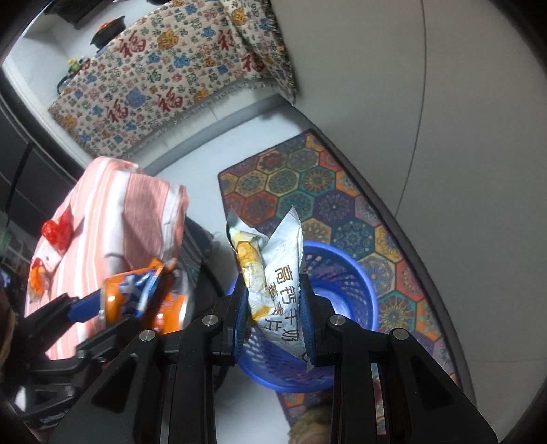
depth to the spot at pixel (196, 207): 0.881 m
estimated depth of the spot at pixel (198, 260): 0.592 m
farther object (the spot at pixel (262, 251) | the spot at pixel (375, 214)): the spot at pixel (375, 214)
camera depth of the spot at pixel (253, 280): 0.100 m
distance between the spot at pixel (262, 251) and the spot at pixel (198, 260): 0.529 m
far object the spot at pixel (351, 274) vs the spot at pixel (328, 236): the spot at pixel (328, 236)
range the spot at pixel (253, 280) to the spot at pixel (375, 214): 0.625 m
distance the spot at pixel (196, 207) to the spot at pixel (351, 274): 0.733 m
